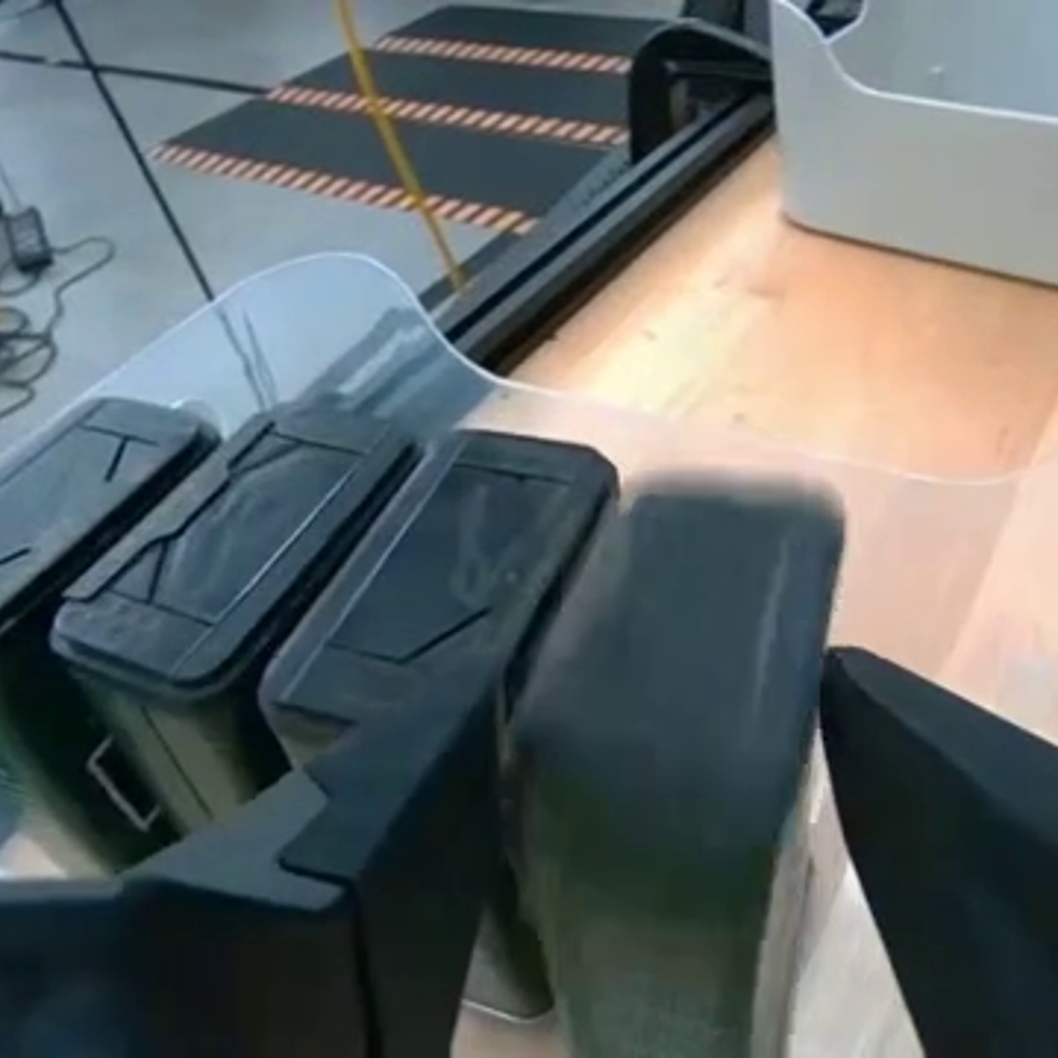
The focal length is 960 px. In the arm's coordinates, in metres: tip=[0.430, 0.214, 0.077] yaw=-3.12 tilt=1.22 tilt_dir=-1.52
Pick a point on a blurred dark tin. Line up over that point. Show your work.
Blurred dark tin: at (683, 706)
Going straight down, the gripper lands at: (656, 704)
Offset right in the picture ≈ 0.003 m
Offset up in the picture ≈ -0.007 m
Picture right, in the arm's axes = (cos(yaw), sin(yaw)) = (cos(-3.12), sin(-3.12)) = (-1.000, -0.022)
Picture up, in the arm's axes = (-sin(yaw), cos(yaw)) = (0.022, -1.000)
Move = offset right × picture right + offset up × picture up = 0.003 × (-1.000, -0.022) + (-0.007) × (0.022, -1.000) = (-0.003, 0.007) m
Target = tip + move = (0.430, 0.214) + (-0.003, 0.007) = (0.427, 0.221) m
Length of the move = √((-0.003)² + 0.007²) = 0.008 m
Lined up before the move (within 0.02 m)? 0.008 < 0.02, so yes
